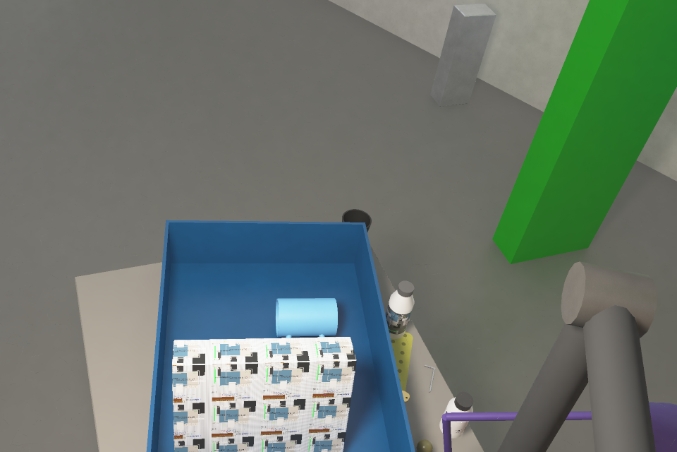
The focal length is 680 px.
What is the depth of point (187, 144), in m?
2.912
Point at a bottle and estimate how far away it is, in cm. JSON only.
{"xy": [400, 309], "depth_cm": 128.0}
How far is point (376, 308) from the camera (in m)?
1.269
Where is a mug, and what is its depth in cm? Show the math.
Position in the image: (306, 317)
Endpoints: (276, 318), (337, 318)
Size in the image = 337 - 276 = 61 px
Actual size ≈ 11.5 cm
Distance from the camera = focal length * actual size / size in the image = 680 * 11.5 / 61 = 128.2 cm
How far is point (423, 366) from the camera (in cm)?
130.3
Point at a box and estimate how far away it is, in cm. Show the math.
Position in the image: (262, 394)
Endpoints: (173, 394), (351, 394)
Size in the image = 351 - 173 = 178 px
Actual size ≈ 27.3 cm
Distance from the camera = focal length * actual size / size in the image = 680 * 27.3 / 178 = 104.3 cm
